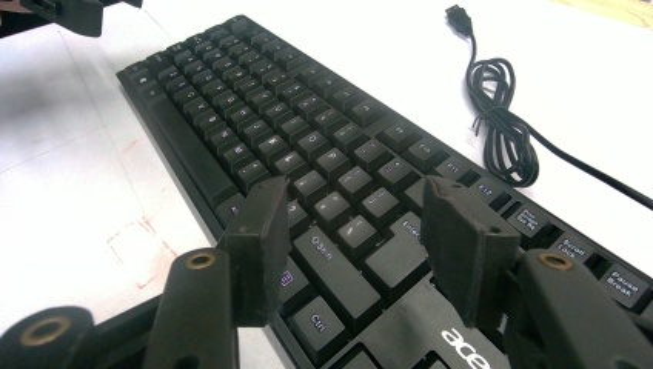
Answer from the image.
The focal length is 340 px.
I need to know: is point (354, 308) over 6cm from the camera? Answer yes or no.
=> Yes.
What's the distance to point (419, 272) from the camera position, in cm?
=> Depth: 14cm.
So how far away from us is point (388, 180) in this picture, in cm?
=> Close to 17cm.
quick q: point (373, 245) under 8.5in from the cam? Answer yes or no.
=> Yes.
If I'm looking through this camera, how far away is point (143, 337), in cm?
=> 6cm or so.
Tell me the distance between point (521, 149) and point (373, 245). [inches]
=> Approximately 4in.
